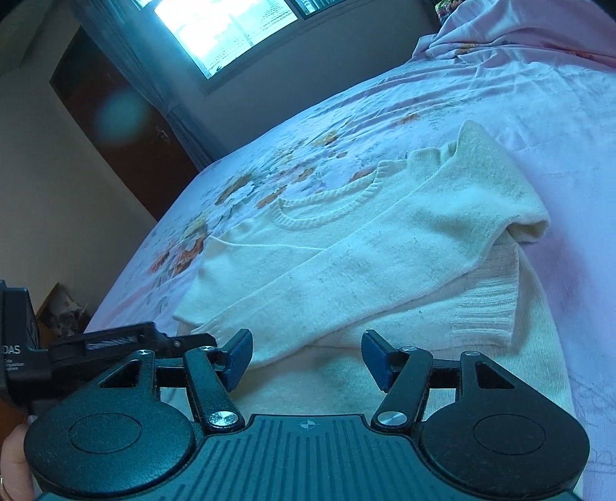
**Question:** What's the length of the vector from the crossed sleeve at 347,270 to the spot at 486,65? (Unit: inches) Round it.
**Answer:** 24 in

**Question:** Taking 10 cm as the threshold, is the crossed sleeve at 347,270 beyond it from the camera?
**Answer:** Yes

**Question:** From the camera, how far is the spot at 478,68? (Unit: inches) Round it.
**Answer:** 17 in

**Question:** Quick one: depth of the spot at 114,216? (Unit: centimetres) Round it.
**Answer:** 229 cm

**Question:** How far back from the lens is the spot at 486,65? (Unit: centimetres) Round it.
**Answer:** 43 cm

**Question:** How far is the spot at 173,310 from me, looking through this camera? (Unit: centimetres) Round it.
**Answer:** 41 cm

